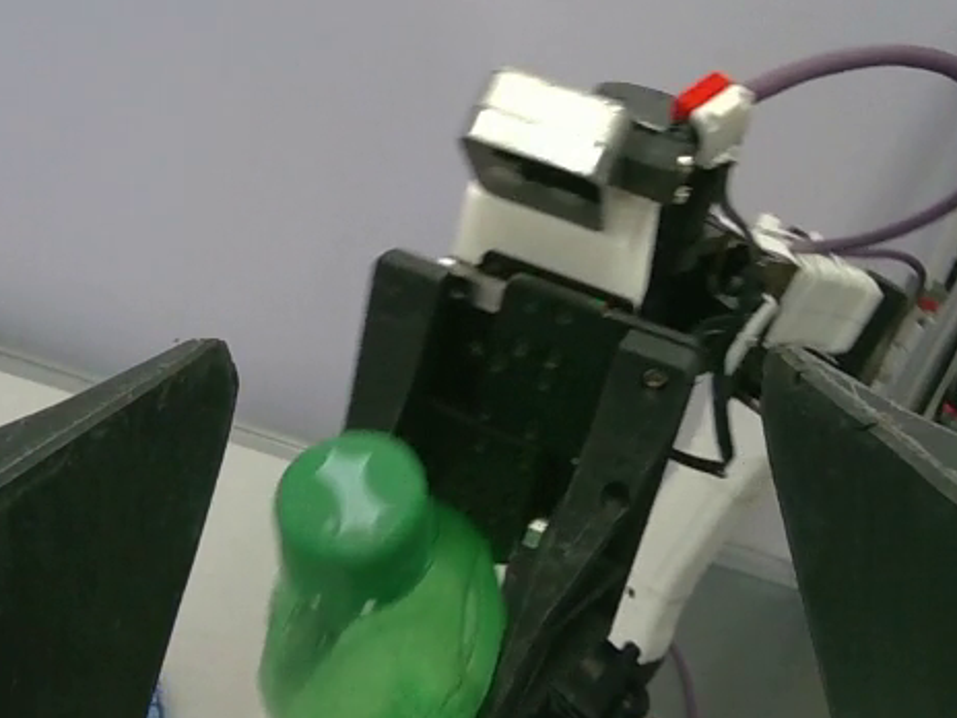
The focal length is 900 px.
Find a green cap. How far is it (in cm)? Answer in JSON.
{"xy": [351, 496], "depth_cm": 17.0}
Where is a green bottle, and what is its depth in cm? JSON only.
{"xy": [386, 607], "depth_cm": 17.7}
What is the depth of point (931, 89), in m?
0.801
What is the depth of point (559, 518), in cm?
24.1
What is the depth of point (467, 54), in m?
0.812
